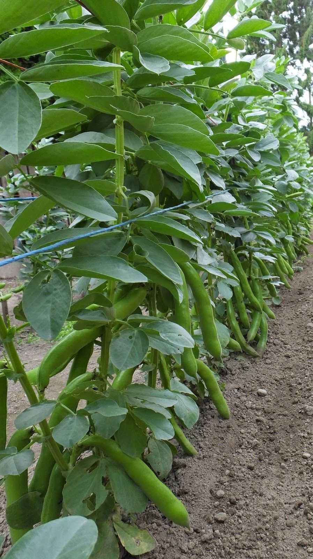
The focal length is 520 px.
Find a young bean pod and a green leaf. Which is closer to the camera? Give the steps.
Young bean pod: at (16, 481), depth ≈ 64.0 cm
Green leaf: at (66, 70), depth ≈ 47.0 cm
Compare the depths: 47.0 < 64.0
Closer: green leaf
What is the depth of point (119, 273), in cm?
51.4
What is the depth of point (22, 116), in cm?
42.4
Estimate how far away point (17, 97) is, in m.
0.43
